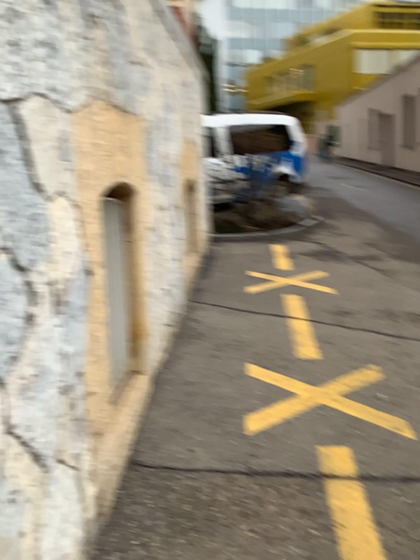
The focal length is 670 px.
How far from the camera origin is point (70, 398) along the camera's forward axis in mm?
2087

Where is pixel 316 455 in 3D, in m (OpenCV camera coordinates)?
(0.48, 0.79, 3.08)

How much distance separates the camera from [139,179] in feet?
10.9

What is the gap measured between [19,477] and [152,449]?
4.85 feet

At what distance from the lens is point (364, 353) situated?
438 centimetres

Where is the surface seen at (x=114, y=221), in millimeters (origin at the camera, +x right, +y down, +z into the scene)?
(-450, -277, 3128)

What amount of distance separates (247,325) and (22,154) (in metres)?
3.45

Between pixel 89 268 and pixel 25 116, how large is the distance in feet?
2.59

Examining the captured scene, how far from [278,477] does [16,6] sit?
2119 millimetres

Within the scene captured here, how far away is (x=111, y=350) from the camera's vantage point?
2.91 m

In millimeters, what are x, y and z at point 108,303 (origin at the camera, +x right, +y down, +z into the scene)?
(-450, 103, 2956)

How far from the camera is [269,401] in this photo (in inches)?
145

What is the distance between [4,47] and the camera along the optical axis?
1541 millimetres

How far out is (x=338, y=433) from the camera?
330cm

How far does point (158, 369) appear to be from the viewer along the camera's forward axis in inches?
159

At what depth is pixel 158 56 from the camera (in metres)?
4.02
